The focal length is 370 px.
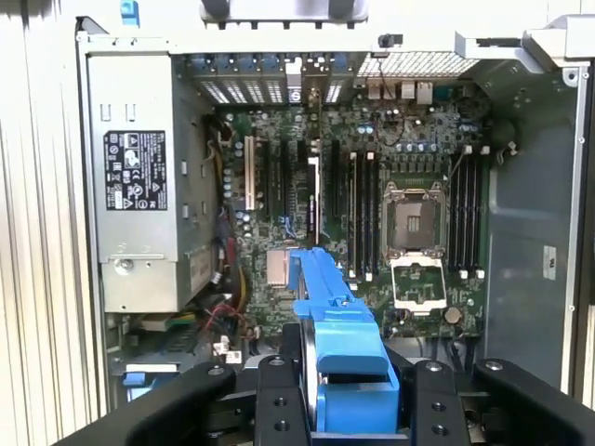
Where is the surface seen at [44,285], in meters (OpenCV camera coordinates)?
(-0.335, 0.080, 0.472)

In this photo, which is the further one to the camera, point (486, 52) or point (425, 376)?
point (486, 52)

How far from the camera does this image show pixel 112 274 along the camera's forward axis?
11.83 inches

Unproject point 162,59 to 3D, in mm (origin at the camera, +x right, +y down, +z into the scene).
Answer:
(-108, -130, 284)

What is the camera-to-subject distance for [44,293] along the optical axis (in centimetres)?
47.3

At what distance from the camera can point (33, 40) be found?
0.444m

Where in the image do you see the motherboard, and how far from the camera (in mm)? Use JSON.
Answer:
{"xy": [373, 186], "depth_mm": 435}

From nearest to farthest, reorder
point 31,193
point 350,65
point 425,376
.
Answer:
point 425,376, point 350,65, point 31,193

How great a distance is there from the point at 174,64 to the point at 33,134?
0.289 metres

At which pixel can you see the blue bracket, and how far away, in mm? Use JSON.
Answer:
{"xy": [337, 325], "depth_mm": 106}

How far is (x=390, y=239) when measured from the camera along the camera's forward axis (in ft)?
1.453

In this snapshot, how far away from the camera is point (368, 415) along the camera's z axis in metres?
0.094

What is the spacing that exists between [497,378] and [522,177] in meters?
0.348

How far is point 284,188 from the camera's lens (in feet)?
1.429

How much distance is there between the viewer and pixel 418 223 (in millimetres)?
442

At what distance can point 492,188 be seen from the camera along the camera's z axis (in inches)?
17.19

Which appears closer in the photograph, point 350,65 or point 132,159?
point 132,159

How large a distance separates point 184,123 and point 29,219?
0.983ft

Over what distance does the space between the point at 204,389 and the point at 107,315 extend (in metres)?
0.266
